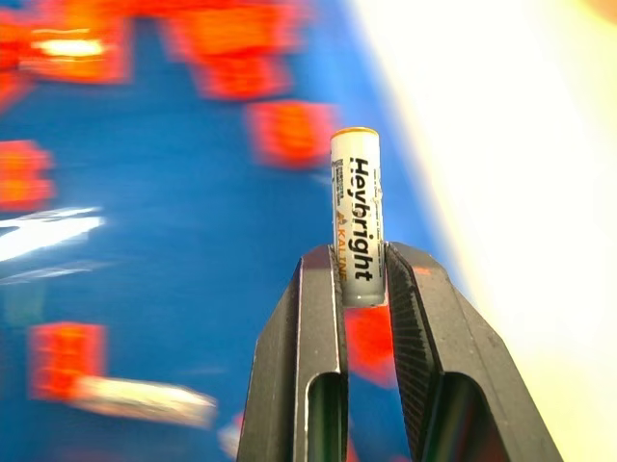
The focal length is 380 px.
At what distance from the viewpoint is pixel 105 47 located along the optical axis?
0.213 metres

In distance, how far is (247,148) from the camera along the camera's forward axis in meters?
0.205

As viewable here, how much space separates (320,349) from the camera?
0.062 meters

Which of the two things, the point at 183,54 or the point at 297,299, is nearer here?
the point at 297,299

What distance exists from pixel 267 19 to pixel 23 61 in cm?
13.6

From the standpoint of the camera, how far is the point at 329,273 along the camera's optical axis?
0.255 feet

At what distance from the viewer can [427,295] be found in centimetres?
6.9

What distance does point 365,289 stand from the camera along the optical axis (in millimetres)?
94

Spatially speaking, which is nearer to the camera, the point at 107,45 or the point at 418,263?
the point at 418,263

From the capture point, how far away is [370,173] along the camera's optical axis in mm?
98

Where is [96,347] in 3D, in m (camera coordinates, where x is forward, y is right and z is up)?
(0.164, -0.090, -0.051)

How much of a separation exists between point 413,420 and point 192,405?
124 mm

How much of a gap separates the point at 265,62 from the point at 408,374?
20.3cm

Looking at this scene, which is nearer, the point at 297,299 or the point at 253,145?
the point at 297,299

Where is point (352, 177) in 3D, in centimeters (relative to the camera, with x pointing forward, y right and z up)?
(9.8, 1.2, 1.4)

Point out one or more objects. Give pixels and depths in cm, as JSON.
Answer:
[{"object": "orange bricks", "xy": [288, 130], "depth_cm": 21.1}, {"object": "held battery", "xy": [354, 214], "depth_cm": 9.6}]

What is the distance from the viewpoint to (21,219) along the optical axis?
178 millimetres

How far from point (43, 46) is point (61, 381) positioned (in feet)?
0.576
